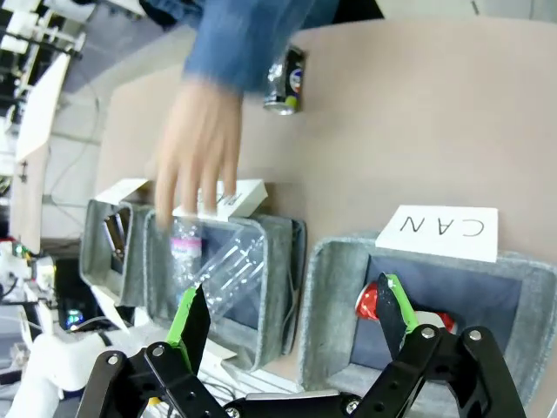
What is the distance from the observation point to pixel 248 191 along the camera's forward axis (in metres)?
0.47

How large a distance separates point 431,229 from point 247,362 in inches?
12.56

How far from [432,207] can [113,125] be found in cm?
88.0

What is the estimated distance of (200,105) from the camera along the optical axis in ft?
1.03

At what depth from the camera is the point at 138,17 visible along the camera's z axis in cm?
270.8

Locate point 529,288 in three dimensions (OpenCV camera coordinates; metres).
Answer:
(0.292, 0.087, 0.285)

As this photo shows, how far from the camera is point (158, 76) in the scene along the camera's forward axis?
72.7cm

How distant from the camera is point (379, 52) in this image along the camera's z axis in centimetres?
42.8

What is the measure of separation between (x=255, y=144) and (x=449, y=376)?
495mm

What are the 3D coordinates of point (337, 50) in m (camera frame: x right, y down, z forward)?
(0.091, -0.270, 0.468)

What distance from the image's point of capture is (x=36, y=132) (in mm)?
1584

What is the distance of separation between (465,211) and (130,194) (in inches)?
24.94

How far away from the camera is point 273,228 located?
1.355ft

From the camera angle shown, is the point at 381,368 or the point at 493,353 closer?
the point at 493,353

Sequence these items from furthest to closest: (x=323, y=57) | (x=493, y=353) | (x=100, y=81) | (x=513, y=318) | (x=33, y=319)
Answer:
(x=100, y=81)
(x=33, y=319)
(x=323, y=57)
(x=513, y=318)
(x=493, y=353)

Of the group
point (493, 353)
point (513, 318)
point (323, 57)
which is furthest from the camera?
point (323, 57)

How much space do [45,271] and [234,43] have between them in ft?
5.93

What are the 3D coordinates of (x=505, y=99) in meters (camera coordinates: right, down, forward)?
(0.295, -0.152, 0.325)

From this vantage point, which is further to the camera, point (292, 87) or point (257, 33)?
point (292, 87)

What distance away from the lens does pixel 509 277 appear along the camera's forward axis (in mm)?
307

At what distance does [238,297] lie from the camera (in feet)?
1.74

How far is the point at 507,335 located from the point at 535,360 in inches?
2.82
